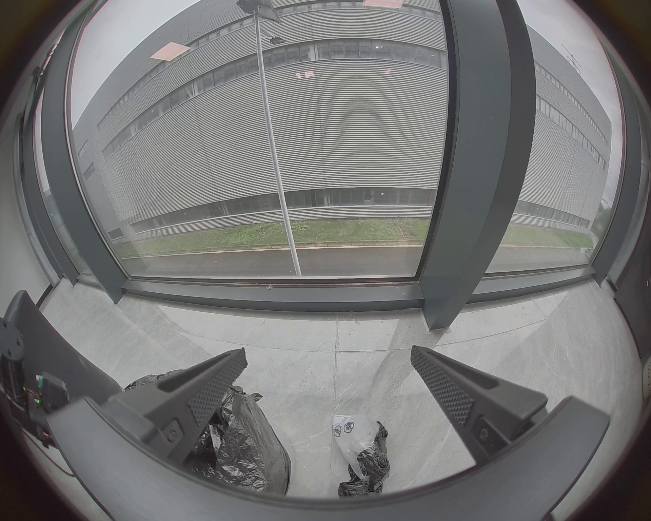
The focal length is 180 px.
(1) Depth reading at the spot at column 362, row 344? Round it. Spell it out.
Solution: Forty-three centimetres
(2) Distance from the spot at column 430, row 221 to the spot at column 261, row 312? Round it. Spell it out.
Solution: Fifty-five centimetres
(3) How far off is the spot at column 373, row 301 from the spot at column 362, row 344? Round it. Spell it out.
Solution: Twelve centimetres
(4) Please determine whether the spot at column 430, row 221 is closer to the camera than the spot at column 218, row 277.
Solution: Yes
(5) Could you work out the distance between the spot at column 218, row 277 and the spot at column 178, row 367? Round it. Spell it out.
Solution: Thirty-two centimetres
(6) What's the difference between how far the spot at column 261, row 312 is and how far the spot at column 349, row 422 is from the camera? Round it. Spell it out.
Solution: Twenty-seven centimetres
